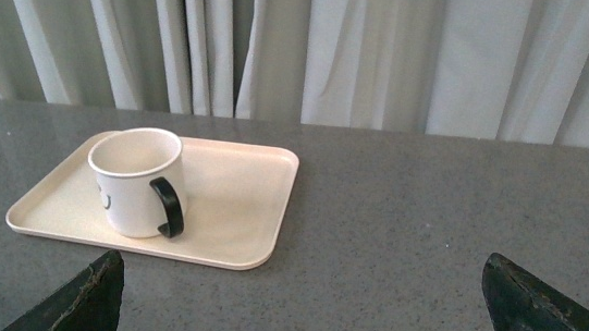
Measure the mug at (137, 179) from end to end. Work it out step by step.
True size ≈ 12.0 cm
Edge pixels: (133, 129), (142, 237)
Apparent size = √((142 - 133)² + (237 - 129)²) = 108 px
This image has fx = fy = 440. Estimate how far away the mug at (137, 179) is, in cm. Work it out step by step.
Distance = focal length · true size / apparent size = 440 · 12.0 / 108 = 48.9 cm
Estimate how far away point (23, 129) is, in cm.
69.6
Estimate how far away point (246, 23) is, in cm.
62.8
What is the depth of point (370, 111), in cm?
65.9
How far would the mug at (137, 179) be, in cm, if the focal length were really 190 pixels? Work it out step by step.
Distance = focal length · true size / apparent size = 190 · 12.0 / 108 = 21.1 cm
